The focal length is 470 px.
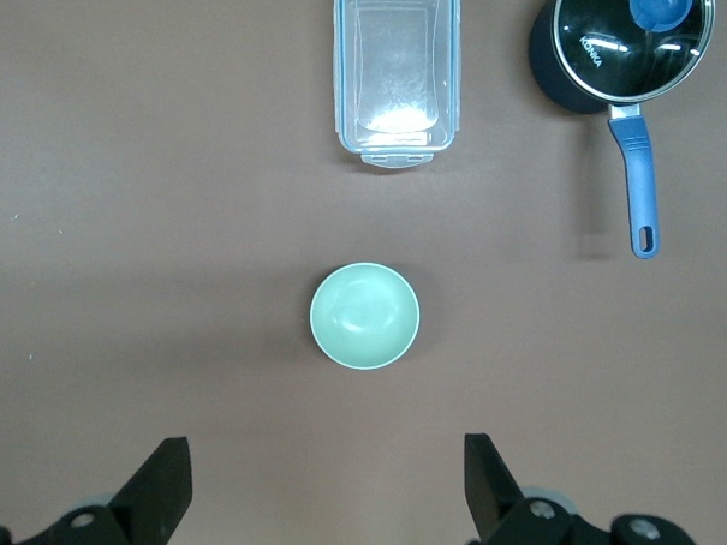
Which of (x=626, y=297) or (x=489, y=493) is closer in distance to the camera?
(x=489, y=493)

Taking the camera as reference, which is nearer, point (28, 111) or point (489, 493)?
point (489, 493)

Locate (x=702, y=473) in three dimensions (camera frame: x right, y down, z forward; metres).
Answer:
(0.482, 0.287, 0.659)

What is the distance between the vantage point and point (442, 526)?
666mm

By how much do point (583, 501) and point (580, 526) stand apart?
2.209 feet

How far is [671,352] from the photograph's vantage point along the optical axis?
0.636 meters

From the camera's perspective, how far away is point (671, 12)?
1.544 ft

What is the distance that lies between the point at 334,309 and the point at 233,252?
0.153 m

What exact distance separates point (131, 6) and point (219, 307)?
391mm

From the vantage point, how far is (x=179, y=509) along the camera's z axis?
14.0 centimetres

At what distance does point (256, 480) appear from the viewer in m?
0.654

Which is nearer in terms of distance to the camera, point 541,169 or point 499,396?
point 541,169

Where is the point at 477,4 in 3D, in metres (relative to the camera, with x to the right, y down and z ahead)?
(0.142, -0.333, 0.575)

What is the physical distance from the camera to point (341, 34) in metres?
0.518

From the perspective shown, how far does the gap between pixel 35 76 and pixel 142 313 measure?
0.328 metres

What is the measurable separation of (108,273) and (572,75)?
61.9 centimetres

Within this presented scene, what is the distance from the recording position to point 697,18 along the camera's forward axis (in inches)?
19.40

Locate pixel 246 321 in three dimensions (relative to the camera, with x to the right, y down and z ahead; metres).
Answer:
(-0.157, 0.066, 0.626)

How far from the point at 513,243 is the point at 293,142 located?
315mm

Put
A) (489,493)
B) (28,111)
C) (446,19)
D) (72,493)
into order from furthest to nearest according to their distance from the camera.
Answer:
(72,493) → (28,111) → (446,19) → (489,493)

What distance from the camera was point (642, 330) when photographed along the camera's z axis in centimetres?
63.2

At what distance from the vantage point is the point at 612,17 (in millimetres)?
504

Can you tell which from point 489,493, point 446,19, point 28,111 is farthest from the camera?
point 28,111
